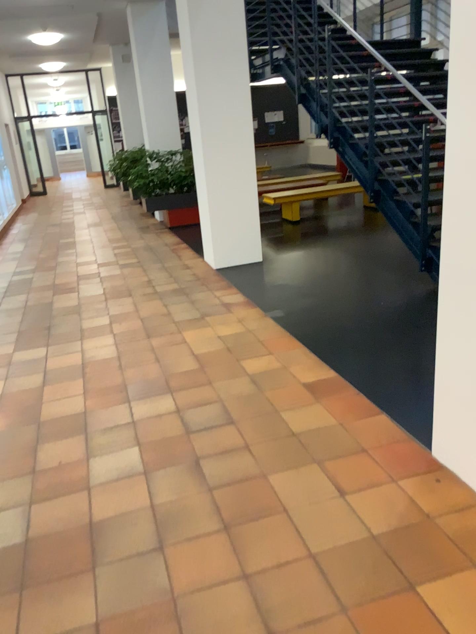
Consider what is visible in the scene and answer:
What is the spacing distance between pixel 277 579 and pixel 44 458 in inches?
55.3

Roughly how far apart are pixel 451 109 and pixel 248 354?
2.15 meters

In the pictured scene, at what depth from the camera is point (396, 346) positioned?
3.51 meters

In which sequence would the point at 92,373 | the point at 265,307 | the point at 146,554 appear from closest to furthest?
the point at 146,554
the point at 92,373
the point at 265,307

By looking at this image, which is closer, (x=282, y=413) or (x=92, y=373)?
(x=282, y=413)

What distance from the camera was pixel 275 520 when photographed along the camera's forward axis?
2064 millimetres

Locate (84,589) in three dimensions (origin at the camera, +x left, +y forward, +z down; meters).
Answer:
(0.53, 1.82, 0.97)

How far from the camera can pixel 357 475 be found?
230cm

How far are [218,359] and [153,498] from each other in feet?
4.71

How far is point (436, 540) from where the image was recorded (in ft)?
6.27

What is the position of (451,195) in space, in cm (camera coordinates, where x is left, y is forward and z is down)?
(-76, 187, -41)

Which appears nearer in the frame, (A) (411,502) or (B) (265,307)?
(A) (411,502)

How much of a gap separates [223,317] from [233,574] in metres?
2.71

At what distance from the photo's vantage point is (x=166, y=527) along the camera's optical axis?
208cm

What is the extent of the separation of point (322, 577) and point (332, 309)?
273cm

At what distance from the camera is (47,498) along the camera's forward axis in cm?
234

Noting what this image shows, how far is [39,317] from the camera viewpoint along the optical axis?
190 inches

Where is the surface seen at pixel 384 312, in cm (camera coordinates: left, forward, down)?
(-116, 411, 2)

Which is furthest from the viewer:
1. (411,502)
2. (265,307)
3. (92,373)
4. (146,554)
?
(265,307)

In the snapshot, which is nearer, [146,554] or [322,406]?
[146,554]

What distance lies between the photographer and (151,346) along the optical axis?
12.9ft

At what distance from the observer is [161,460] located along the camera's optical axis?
2514mm

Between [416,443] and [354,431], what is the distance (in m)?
0.30
